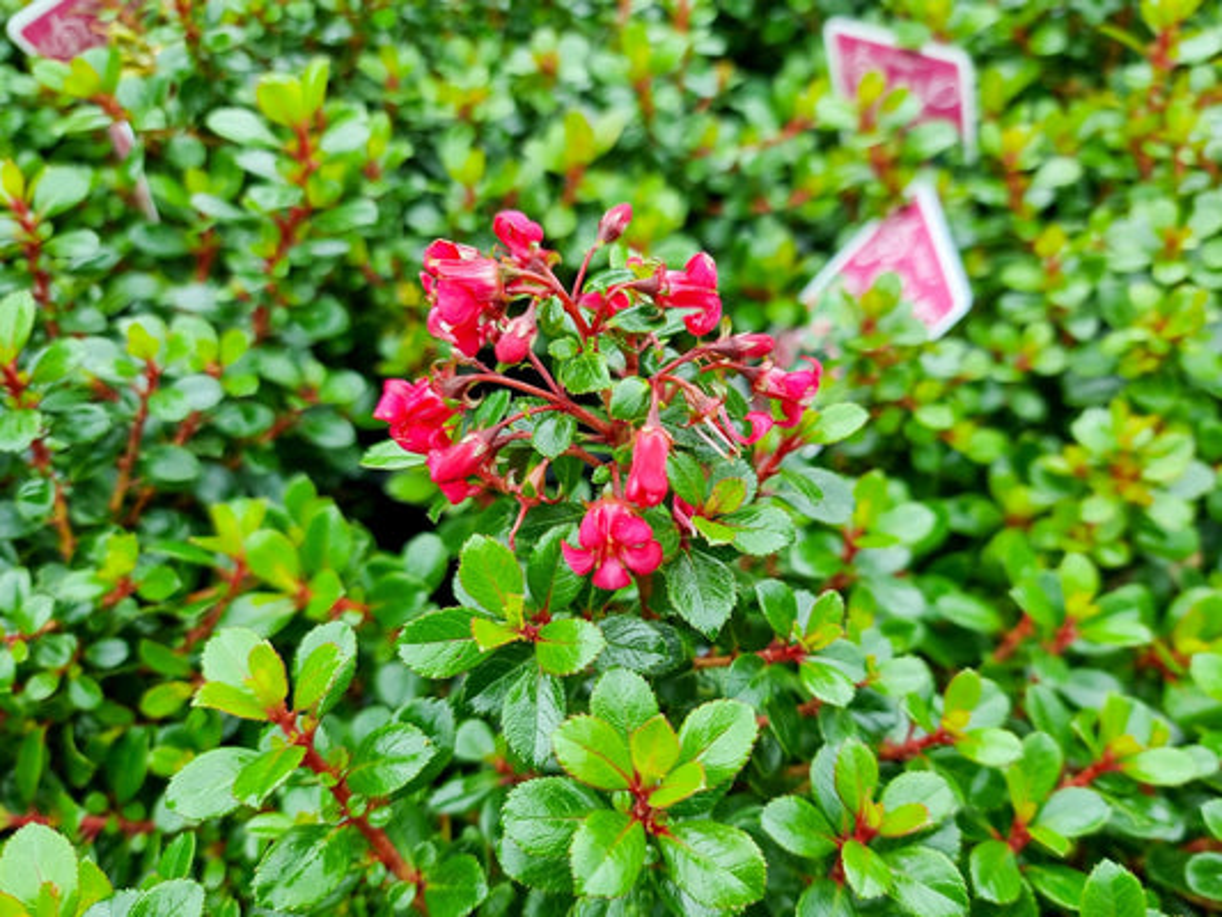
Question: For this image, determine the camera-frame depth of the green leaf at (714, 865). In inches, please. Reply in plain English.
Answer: Roughly 7.4 in from the viewpoint.

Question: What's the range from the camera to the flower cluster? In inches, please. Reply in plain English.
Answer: That's 7.8 in.

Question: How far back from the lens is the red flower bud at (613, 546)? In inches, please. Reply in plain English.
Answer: I'd say 7.8 in.

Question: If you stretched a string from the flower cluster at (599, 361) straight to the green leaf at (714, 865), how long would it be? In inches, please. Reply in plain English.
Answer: Around 3.4 in.

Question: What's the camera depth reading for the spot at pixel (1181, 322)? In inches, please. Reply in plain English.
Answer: About 13.4 in from the camera.

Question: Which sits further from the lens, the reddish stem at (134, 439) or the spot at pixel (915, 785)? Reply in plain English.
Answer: The reddish stem at (134, 439) is further.

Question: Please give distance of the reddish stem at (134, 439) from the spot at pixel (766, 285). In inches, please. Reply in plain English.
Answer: Roughly 8.0 in.

